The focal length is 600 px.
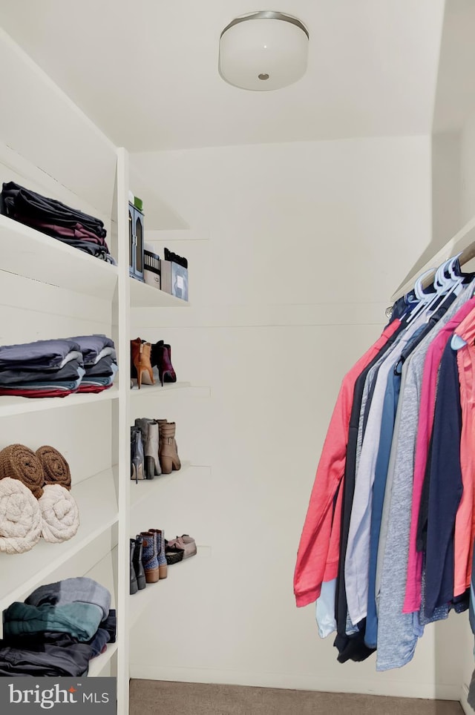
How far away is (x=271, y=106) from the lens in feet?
7.86

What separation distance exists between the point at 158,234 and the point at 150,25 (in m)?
1.16

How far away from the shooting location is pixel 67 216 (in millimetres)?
1533

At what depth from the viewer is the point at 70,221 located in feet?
5.05

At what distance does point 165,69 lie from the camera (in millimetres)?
2090

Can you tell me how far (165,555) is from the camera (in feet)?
7.57

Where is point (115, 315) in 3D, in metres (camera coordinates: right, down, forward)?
(-0.37, -0.13, 1.81)

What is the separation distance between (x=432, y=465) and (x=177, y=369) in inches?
69.1

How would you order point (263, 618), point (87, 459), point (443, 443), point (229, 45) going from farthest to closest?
point (263, 618)
point (87, 459)
point (229, 45)
point (443, 443)

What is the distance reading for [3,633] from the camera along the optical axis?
60.1 inches

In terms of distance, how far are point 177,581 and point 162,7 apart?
2301 mm

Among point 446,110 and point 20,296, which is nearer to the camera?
point 20,296

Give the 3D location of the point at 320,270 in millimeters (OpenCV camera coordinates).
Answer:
(377, -397, 2748)

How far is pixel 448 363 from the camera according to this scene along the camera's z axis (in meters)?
1.25

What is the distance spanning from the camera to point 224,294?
2812 millimetres

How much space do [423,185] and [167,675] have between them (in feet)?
8.20

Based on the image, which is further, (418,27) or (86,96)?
(86,96)

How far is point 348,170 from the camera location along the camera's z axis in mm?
2742

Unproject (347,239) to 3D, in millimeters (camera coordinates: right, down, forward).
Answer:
(499, -536, 2732)

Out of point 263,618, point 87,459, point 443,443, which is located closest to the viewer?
point 443,443

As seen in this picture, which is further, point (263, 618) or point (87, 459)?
point (263, 618)

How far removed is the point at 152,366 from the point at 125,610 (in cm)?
88

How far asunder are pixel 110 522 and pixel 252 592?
132cm
